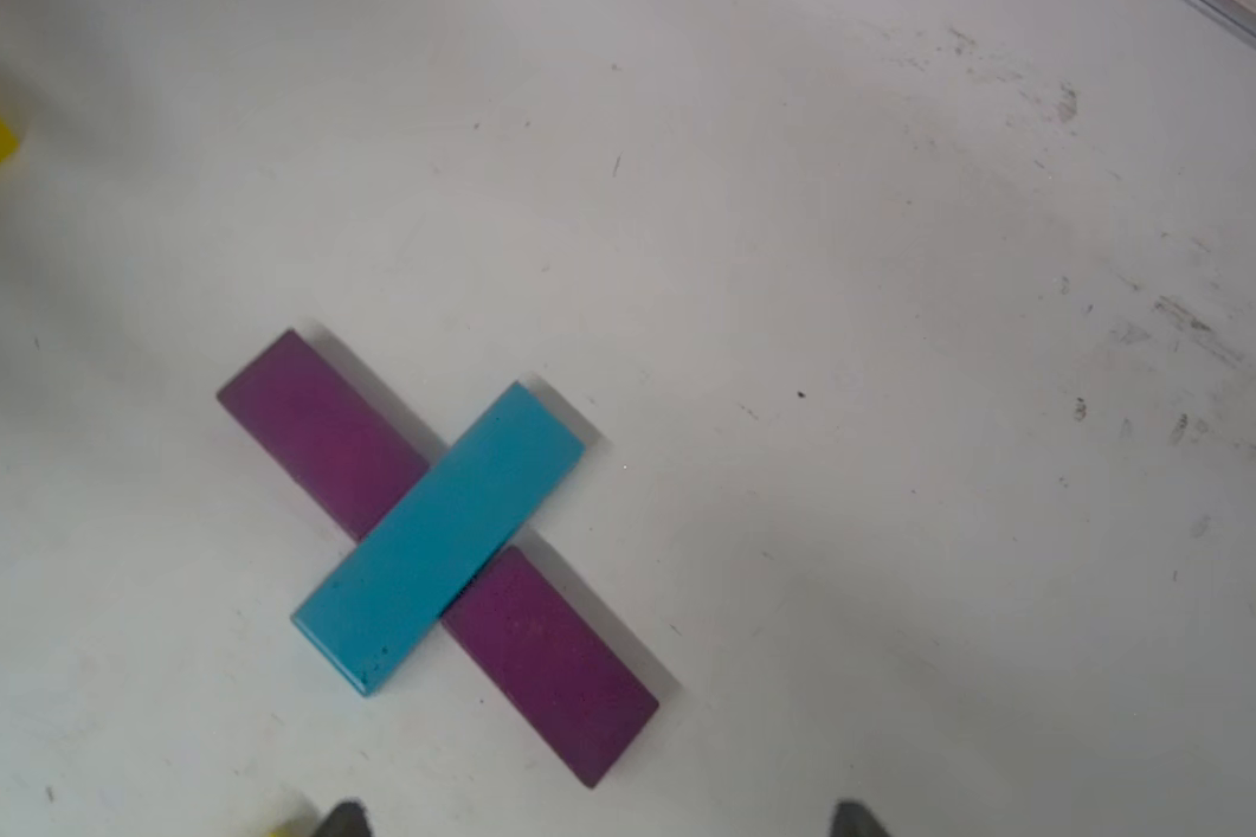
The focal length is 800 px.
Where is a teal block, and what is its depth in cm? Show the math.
Location: (439, 538)
Endpoints: (329, 658), (553, 417)
Apparent span = √((553 − 329)² + (658 − 417)²) = 329 px
True span ≈ 8.9 cm
Depth = focal length × true span / apparent span = 800 × 8.9 / 329 = 21.6 cm
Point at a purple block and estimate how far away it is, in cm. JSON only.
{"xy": [321, 425], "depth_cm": 23.6}
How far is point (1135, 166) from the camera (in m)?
0.338
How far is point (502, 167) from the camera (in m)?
0.291
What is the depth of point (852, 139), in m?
0.320
